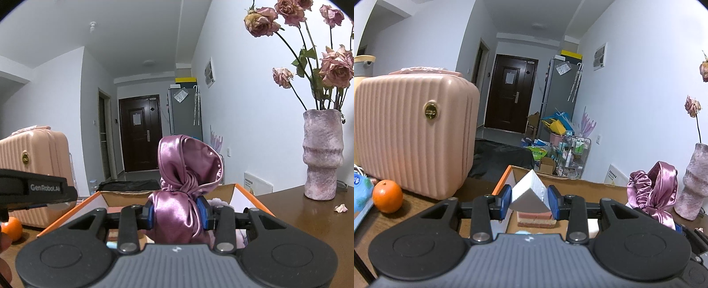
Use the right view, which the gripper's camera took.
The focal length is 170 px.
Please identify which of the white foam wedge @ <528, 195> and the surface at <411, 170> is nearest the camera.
the white foam wedge @ <528, 195>
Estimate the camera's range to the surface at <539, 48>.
around 395.1 centimetres
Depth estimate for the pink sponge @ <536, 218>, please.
around 26.9 centimetres
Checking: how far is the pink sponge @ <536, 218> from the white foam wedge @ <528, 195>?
around 17.1 centimetres
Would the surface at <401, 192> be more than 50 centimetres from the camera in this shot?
no
